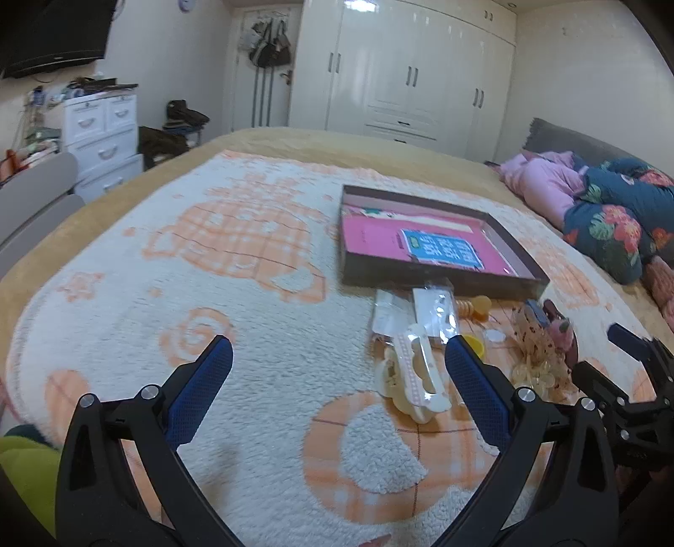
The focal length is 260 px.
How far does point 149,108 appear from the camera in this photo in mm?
1366

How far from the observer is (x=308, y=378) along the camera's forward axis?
0.172m

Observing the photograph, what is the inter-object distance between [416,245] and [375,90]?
2530mm

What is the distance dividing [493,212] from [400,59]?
7.798 ft

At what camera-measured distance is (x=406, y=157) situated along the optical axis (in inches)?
41.62

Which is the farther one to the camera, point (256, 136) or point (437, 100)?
point (437, 100)

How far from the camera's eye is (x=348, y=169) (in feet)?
2.156

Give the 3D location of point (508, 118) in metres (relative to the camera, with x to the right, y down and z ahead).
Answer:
(1.935, -1.695, 2.086)

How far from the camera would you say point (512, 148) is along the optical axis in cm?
210.9

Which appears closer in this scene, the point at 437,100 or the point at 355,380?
the point at 355,380

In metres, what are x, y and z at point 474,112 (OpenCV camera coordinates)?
(1.521, -1.709, 2.186)

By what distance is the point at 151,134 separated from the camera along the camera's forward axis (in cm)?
112.1

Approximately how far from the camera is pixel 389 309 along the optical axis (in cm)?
22.2

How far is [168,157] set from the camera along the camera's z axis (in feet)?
4.110

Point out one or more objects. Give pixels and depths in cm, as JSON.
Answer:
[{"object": "box", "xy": [437, 273], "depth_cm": 26.3}]

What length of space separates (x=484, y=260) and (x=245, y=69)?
135.36 inches

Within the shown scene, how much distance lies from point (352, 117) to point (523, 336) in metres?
2.661

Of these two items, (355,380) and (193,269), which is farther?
(193,269)
